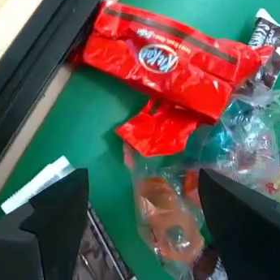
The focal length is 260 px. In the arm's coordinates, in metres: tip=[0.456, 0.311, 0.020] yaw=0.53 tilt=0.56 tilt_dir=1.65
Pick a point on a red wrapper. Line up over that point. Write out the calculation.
Red wrapper: pixel (174, 65)
Spot straight below the gripper: (136, 181)
Offset right in the image ≈ 0.011 m
Offset up in the image ≈ 0.050 m
Image right, in the arm's axes = (cos(yaw), sin(yaw)) = (cos(0.53), sin(0.53)) = (0.863, 0.506)
Image up, in the arm's axes = (-sin(yaw), cos(yaw)) = (-0.506, 0.863)
Move = offset right × image right + offset up × image up = 0.011 × (0.863, 0.506) + 0.050 × (-0.506, 0.863) = (-0.016, 0.049) m
New position = tip + move = (0.456, 0.311) + (-0.016, 0.049) = (0.440, 0.360) m
Length of the move = √((-0.016)² + 0.049²) = 0.052 m
Lined up to begin with (within 0.02 m)? 0.052 ≥ 0.02, so no
